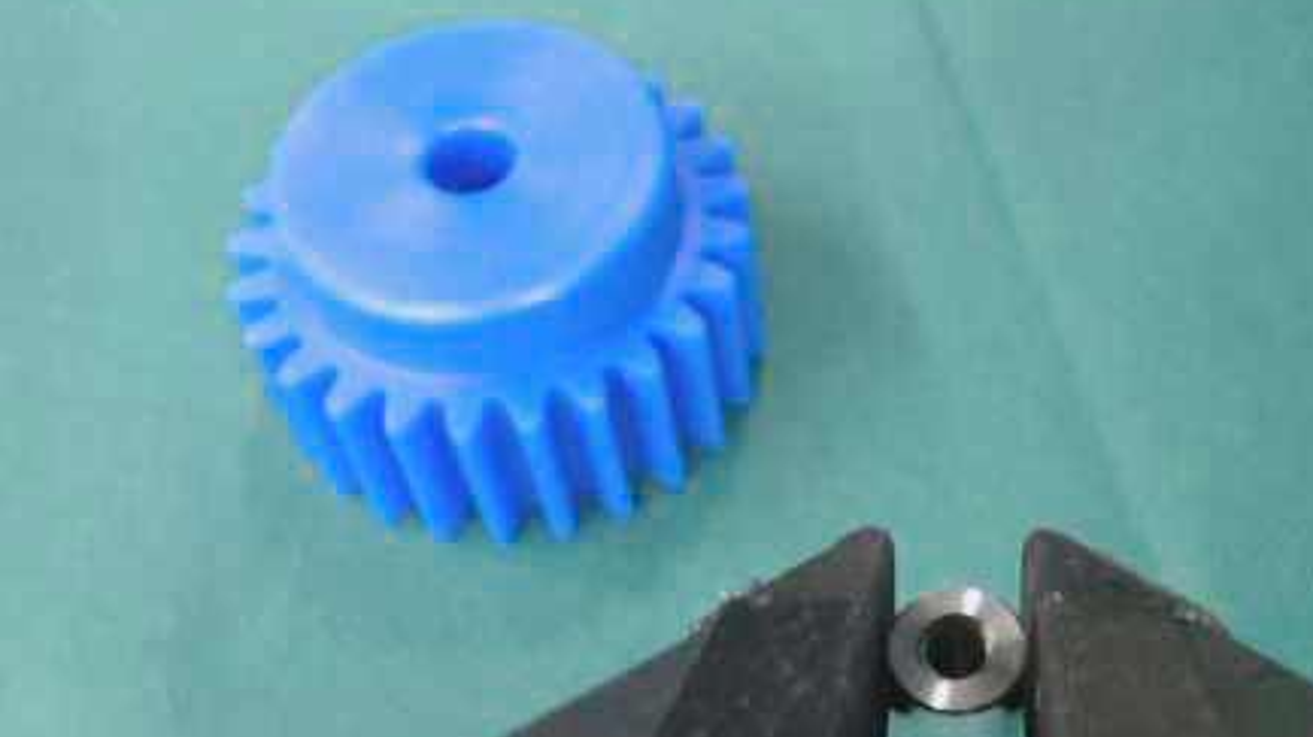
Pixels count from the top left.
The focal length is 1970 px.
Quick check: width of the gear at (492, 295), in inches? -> 3.1 inches
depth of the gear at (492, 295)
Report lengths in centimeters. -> 27.6 centimeters
